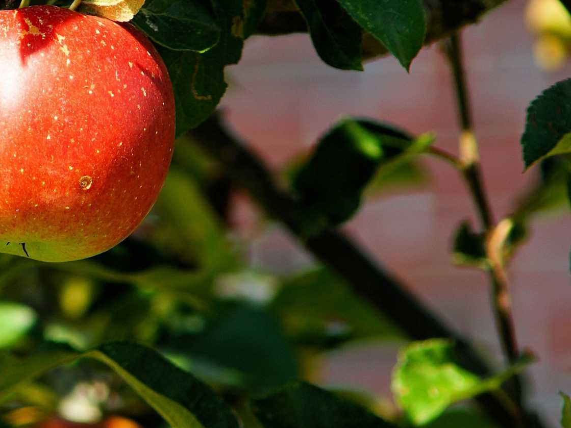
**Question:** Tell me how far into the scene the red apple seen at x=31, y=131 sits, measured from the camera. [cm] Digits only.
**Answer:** 30.9

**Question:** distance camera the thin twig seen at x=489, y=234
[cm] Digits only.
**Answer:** 45.2

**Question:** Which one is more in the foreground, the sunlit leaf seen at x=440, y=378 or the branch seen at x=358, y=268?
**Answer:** sunlit leaf

